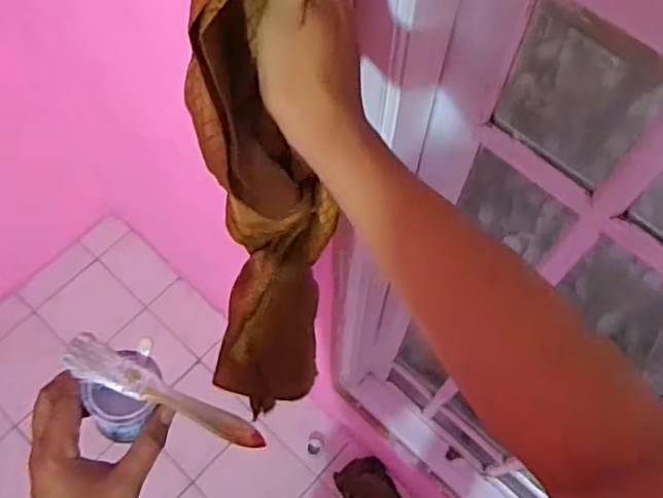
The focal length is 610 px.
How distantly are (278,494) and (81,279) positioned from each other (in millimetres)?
1153

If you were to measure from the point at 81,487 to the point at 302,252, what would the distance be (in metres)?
0.301

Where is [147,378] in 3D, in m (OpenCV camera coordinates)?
(-0.136, 0.096, 0.456)

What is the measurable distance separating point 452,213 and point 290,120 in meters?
0.106

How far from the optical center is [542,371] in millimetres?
328

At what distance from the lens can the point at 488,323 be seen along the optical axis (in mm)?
339

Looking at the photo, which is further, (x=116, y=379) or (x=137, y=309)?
(x=137, y=309)

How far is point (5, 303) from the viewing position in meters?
2.450

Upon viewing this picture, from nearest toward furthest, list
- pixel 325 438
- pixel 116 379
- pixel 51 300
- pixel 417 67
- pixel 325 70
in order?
pixel 325 70 → pixel 116 379 → pixel 417 67 → pixel 325 438 → pixel 51 300

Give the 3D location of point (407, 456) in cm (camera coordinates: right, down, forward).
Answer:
(21.0, 57.6, 170.6)

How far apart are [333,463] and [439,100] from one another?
1.764 m

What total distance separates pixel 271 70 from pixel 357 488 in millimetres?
1991

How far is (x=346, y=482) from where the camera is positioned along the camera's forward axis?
2117mm

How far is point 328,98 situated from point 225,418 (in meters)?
0.247

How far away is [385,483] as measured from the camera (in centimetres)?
207.2

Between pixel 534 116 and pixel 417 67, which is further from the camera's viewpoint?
pixel 534 116

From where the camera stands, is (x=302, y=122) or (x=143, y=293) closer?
(x=302, y=122)

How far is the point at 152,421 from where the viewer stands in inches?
18.12

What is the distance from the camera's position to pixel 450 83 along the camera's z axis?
601 mm

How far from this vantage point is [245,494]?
2152 millimetres

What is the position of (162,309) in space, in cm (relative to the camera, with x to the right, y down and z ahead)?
(-69.5, 24.7, 252.2)

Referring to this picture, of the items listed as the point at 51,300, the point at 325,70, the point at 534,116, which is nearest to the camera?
the point at 325,70

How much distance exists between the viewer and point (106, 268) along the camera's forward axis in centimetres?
247.7
